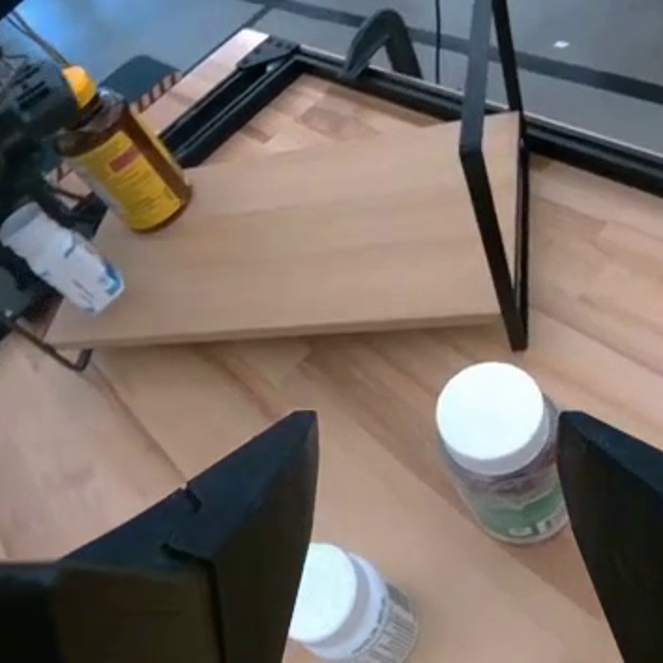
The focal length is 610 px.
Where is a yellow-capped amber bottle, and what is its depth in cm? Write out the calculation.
Position in the image: (111, 147)
Endpoints: (83, 177), (141, 124)
Size in the image = √((141 − 83)² + (177 − 124)²) = 79 px
Real size ≈ 6.4 cm
Distance = focal length × real size / size in the image = 610 × 6.4 / 79 = 49.4 cm
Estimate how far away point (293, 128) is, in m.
0.662
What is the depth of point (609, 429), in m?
0.097
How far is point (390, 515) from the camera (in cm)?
38.6
